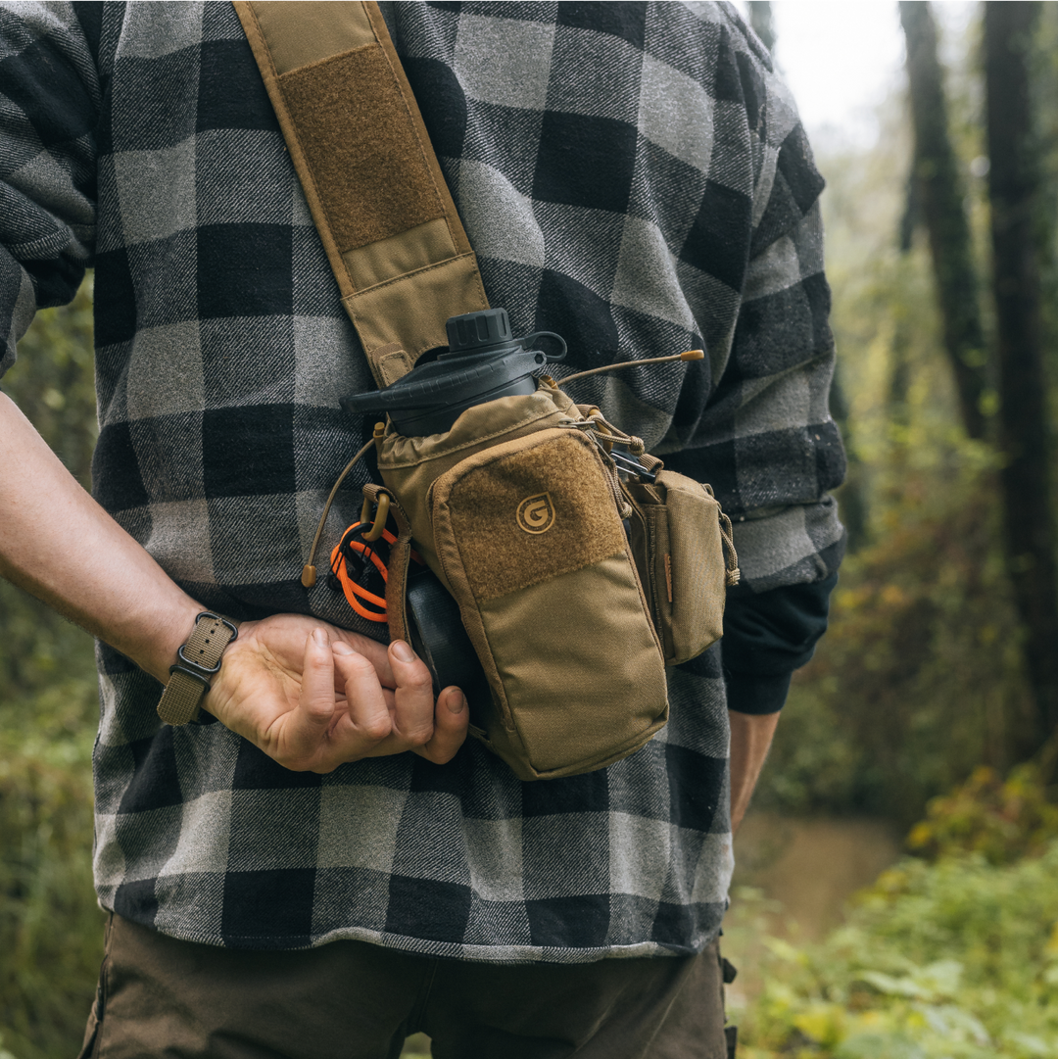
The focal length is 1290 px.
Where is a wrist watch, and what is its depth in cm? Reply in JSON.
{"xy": [195, 667], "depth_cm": 75.6}
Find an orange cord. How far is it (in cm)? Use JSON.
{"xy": [349, 580], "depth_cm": 76.6}
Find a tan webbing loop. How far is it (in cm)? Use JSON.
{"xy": [395, 564], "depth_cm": 75.9}
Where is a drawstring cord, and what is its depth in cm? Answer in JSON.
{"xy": [323, 518], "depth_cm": 76.0}
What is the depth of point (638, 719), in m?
0.766
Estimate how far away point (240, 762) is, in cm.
77.8
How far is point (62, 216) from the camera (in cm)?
75.3
